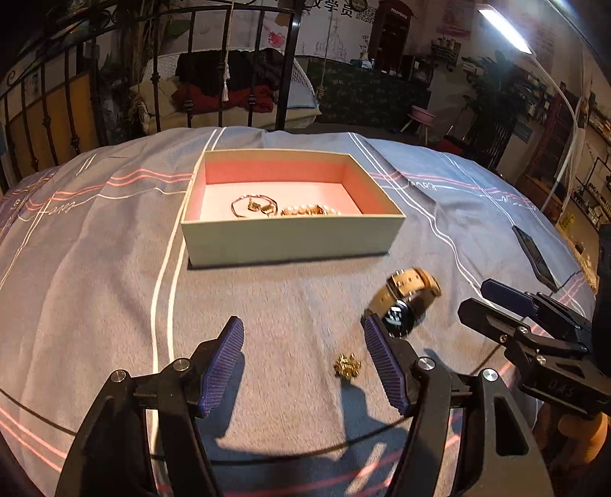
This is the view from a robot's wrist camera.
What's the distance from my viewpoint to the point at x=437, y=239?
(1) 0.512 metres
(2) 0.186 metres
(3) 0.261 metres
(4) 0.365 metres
3
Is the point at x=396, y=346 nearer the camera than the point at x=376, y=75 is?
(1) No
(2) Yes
2
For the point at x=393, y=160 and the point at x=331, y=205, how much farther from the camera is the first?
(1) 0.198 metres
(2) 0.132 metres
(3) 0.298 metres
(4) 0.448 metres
2
